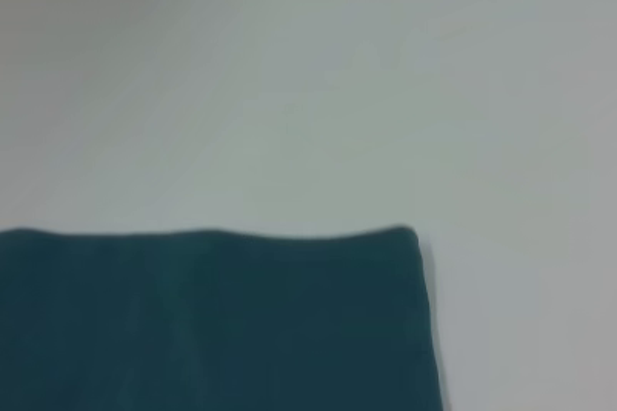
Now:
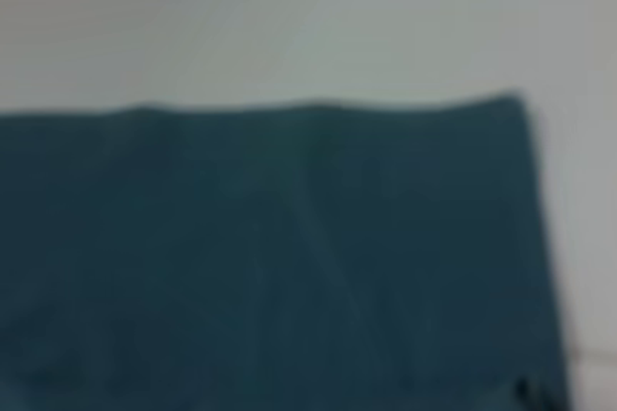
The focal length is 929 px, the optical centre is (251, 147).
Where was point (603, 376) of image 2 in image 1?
out of view
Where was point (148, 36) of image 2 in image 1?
[29, 148]
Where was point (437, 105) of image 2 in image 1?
[329, 232]
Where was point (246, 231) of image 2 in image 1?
[126, 373]
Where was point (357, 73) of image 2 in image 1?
[248, 195]
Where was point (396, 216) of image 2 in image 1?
[286, 356]
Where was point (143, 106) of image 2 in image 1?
[20, 227]
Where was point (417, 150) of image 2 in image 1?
[309, 281]
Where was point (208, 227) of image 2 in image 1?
[84, 367]
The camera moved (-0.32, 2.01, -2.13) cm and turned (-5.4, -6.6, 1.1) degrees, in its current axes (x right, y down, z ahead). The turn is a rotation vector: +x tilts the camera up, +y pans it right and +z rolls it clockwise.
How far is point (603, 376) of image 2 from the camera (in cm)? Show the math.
In image 1: out of view, so can't triangulate
Depth ≈ 34.6 cm
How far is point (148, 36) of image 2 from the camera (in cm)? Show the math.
In image 1: (29, 148)
Lens distortion: small
Without the rotation = (29, 148) rotated by (5.4, 6.6, -1.1) degrees = (138, 64)
Shift in y = 64 - 36 = 28 px
Pixels from centre = 64 - 147 = -83 px
Depth = (focal length · move down - pixels from centre · move ahead) / shift = (929 · 2.01 - (-83) · (-2.13)) / 28 = (1867.29 - 176.79) / 28 = 1690.5 / 28 = 60.4 cm
